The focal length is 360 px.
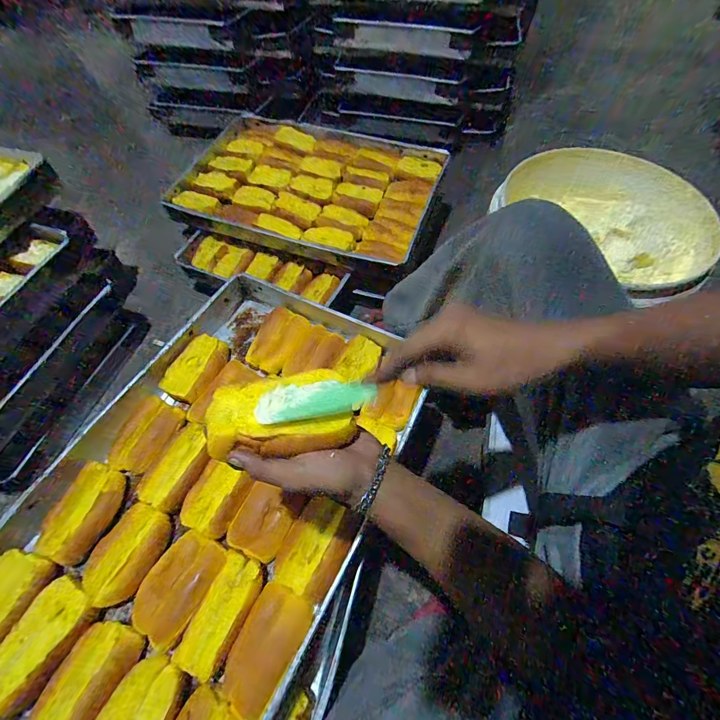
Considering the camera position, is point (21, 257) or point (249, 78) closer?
point (21, 257)

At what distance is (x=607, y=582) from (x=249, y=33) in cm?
147.0

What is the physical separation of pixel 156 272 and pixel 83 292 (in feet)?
0.54

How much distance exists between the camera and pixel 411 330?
1.791 ft

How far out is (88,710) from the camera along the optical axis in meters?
0.38

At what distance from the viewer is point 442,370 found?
1.654 ft

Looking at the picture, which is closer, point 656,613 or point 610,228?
point 656,613

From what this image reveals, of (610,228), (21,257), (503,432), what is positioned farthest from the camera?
(21,257)

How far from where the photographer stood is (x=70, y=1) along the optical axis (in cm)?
100.2

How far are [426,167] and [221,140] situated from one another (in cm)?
60.4

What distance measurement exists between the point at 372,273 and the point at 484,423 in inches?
19.11

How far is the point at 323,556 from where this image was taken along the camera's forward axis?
0.46 meters

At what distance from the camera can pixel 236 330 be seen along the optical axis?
67.1 centimetres

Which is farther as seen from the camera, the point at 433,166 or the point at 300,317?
the point at 433,166

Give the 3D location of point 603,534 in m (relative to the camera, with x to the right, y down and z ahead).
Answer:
(0.243, 0.174, 0.360)

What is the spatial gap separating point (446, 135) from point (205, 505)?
4.277 ft

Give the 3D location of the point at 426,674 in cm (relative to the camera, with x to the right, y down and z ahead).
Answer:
(5.5, 26.1, 30.0)

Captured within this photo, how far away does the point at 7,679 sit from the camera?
0.40m

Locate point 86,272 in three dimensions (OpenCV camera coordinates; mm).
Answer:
(-571, -182, 753)

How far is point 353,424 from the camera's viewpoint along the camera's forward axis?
0.965 feet

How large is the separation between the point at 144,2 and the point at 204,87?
0.23 metres

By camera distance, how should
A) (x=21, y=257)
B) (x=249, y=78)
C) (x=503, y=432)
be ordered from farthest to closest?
(x=249, y=78) → (x=21, y=257) → (x=503, y=432)

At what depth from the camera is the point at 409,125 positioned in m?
1.23
